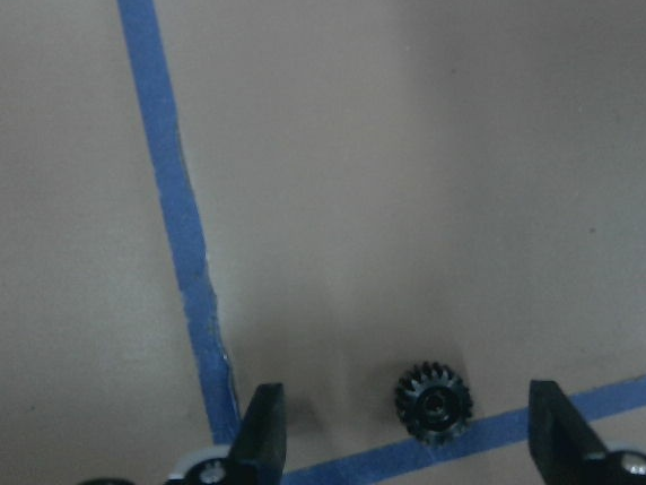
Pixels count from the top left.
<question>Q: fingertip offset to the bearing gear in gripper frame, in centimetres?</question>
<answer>Right 0.8 cm, up 0.3 cm, back 0.3 cm.</answer>
